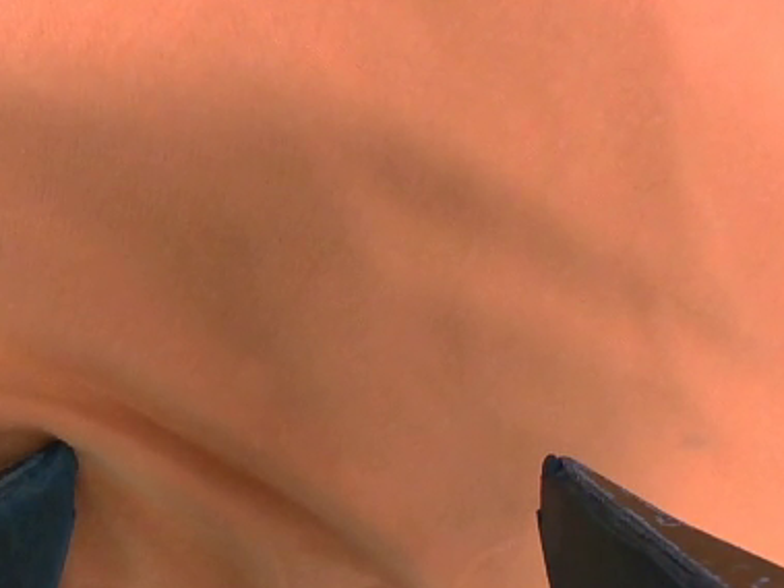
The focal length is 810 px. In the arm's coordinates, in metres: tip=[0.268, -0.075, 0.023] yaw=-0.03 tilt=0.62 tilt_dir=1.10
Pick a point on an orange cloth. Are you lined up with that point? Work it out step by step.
Orange cloth: at (323, 197)
Going straight down, the gripper lands at: (286, 440)
Gap right in the image ≈ 0.008 m
Gap up in the image ≈ 0.047 m
Image right, in the arm's axes = (cos(yaw), sin(yaw)) = (cos(-0.03), sin(-0.03)) = (1.000, -0.030)
Image up, in the arm's axes = (-sin(yaw), cos(yaw)) = (0.030, 1.000)
Move = gap right × image right + gap up × image up = 0.008 × (1.000, -0.030) + 0.047 × (0.030, 1.000) = (0.009, 0.047) m
Target = tip + move = (0.268, -0.075) + (0.009, 0.047) = (0.277, -0.028) m
Distance to move = √(0.009² + 0.047²) = 0.048 m
Lined up (within 0.02 m)? 0.048 ≥ 0.02, so no
